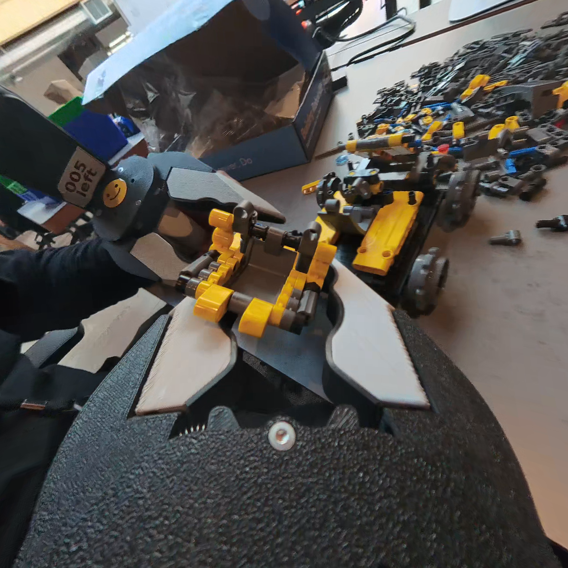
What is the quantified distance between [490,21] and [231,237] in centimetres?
53.3

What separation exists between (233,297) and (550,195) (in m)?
0.233

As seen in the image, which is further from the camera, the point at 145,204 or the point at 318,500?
the point at 145,204

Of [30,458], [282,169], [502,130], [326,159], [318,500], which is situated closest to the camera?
[318,500]

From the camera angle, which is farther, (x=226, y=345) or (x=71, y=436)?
(x=226, y=345)

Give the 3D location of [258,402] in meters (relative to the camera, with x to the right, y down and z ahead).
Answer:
(-0.020, 0.092, 0.186)

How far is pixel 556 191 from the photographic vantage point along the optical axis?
6.67 inches

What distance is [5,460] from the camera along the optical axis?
17.4cm

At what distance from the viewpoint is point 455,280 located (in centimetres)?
16.5

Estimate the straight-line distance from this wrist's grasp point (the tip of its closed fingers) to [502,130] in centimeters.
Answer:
23.0

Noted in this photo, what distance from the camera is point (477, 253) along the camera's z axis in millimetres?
169

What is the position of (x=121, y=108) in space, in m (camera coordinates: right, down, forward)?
(-0.267, -0.288, 0.391)

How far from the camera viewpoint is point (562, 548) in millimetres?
95

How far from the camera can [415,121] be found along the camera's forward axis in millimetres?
283

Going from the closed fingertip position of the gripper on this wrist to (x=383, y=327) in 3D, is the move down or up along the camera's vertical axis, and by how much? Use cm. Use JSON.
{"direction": "down", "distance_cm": 3.0}

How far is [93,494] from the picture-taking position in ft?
0.151

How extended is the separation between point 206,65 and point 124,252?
34.2 cm

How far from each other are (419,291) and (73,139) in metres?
0.250

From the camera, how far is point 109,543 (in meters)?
0.038

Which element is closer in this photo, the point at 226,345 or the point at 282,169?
the point at 226,345

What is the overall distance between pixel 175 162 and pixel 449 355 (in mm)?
235

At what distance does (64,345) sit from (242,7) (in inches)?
20.23

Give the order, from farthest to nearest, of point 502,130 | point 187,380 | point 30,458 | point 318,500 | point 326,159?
point 326,159, point 502,130, point 30,458, point 187,380, point 318,500

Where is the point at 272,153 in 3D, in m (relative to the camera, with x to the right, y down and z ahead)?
(-0.016, -0.188, 0.343)

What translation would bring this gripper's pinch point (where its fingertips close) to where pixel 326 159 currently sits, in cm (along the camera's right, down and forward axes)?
(5.9, -15.6, 17.2)

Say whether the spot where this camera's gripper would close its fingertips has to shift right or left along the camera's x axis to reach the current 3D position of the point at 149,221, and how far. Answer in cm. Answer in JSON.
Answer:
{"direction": "left", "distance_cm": 11.0}

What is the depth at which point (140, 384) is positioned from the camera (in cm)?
6.6
